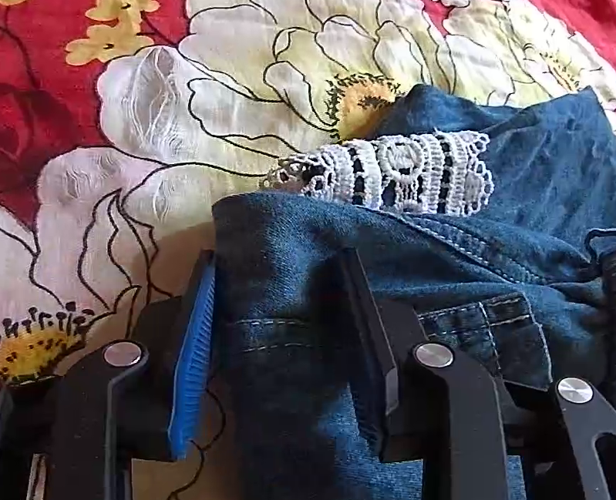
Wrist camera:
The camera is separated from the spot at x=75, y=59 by 0.143 m.
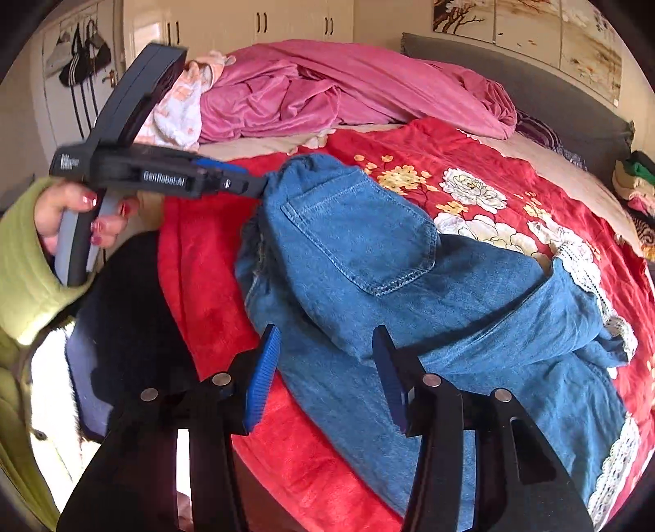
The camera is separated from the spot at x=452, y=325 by 0.145 m.
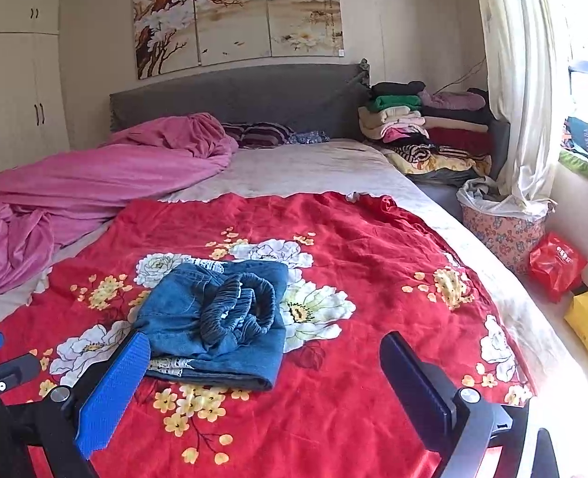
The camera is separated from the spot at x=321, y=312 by 0.388 m.
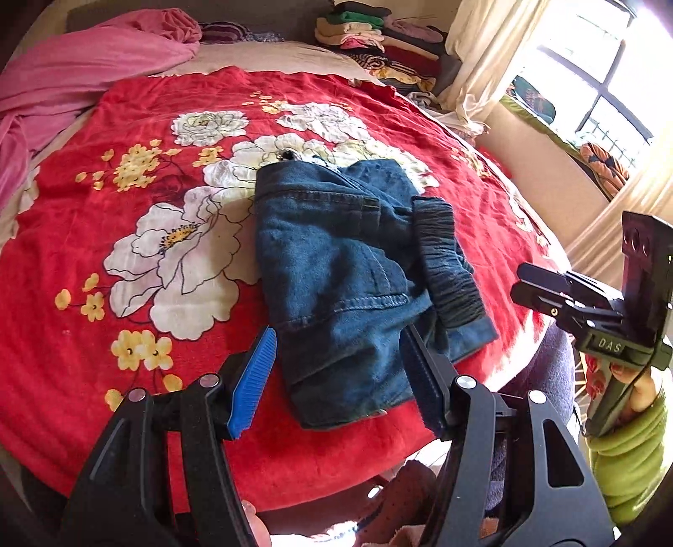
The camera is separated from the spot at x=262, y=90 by 0.421 m.
